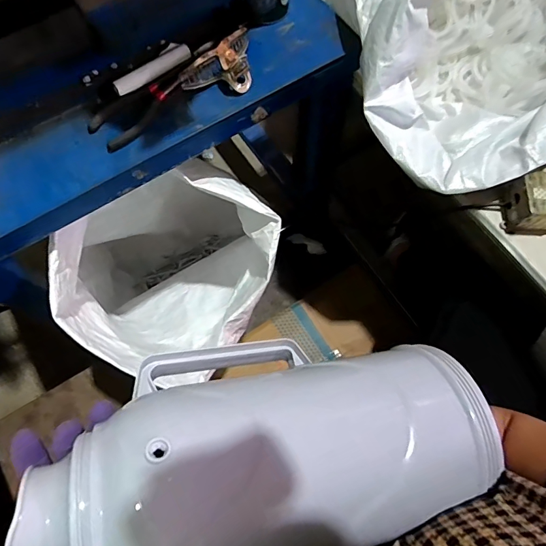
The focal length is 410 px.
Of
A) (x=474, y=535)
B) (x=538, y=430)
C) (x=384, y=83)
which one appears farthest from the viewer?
(x=384, y=83)

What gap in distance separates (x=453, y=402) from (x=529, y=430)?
0.090 m

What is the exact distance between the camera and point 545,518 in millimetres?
267

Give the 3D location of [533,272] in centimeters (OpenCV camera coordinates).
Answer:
(33.5, -0.1, 52.7)

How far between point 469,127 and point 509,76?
0.088 meters

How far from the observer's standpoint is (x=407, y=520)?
30.9 cm

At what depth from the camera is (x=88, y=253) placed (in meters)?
0.941

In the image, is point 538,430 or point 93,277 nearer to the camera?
point 538,430

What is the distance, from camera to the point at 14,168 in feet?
1.719

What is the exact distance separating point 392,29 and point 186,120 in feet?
0.898

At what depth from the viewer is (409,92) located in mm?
522

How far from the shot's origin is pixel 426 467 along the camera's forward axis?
318 millimetres

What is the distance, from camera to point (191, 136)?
21.33 inches

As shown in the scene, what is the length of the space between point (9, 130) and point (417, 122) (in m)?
0.540

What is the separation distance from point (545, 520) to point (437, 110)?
1.656ft

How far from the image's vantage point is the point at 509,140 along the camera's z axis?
540mm

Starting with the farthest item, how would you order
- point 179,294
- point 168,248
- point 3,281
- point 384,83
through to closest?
point 168,248, point 179,294, point 3,281, point 384,83

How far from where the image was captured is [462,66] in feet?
1.953

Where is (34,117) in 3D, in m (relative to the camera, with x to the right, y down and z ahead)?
(-0.317, -0.207, 0.545)

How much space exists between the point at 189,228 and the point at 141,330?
0.380 meters

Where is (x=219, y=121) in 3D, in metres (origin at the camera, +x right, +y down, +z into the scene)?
(-0.072, -0.202, 0.547)

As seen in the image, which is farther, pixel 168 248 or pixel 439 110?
pixel 168 248

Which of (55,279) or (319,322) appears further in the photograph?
(319,322)
